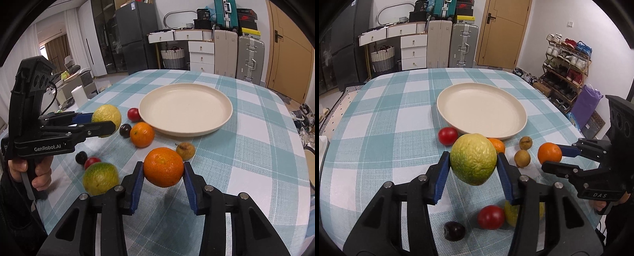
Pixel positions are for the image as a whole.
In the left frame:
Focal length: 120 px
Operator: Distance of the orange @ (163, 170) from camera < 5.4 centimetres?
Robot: nope
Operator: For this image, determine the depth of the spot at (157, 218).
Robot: about 12.0 centimetres
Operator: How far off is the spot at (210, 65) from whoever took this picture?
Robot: about 130.2 centimetres
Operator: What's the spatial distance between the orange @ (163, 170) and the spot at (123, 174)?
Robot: about 9.6 centimetres
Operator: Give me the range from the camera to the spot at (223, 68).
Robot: about 122.9 centimetres
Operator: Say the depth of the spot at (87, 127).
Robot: about 12.8 centimetres
